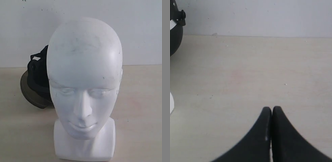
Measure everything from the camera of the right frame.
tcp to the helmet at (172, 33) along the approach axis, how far About 0.322 metres.
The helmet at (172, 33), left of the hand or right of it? Left.
